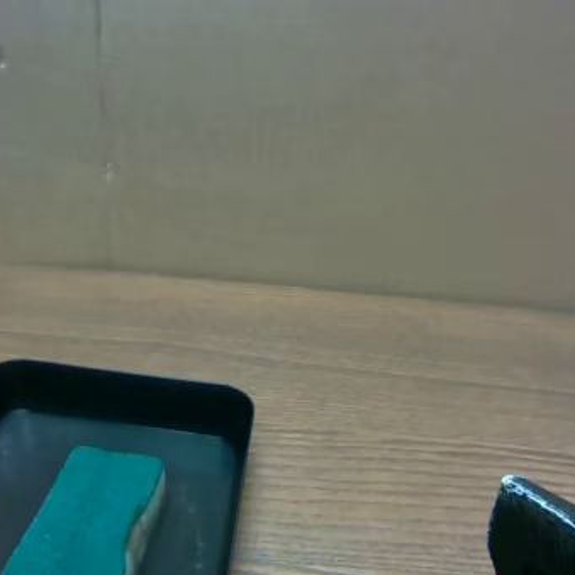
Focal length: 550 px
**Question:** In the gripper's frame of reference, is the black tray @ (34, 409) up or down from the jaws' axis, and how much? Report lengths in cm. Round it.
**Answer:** 16 cm down

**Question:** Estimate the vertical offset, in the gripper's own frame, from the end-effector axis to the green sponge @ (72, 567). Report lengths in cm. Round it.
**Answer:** 14 cm down

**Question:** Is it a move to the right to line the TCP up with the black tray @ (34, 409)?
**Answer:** No

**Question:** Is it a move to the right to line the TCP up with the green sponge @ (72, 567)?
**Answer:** No

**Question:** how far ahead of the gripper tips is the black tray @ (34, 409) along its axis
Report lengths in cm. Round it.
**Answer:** Approximately 25 cm

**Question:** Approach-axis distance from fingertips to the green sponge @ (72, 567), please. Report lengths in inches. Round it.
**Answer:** Approximately 4 in

